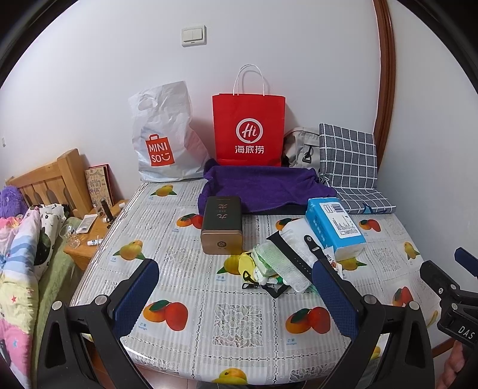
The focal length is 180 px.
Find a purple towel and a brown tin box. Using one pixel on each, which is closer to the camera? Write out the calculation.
Purple towel: at (269, 185), depth ≈ 57.4 cm
Brown tin box: at (222, 227), depth ≈ 34.8 cm
Depths: 34.8 < 57.4
Closer: brown tin box
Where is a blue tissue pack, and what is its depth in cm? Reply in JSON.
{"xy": [334, 227], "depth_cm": 34.9}
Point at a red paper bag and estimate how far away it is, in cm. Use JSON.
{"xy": [249, 130], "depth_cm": 55.0}
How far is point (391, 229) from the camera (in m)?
0.412
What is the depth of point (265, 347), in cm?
22.2
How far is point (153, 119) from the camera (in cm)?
43.7
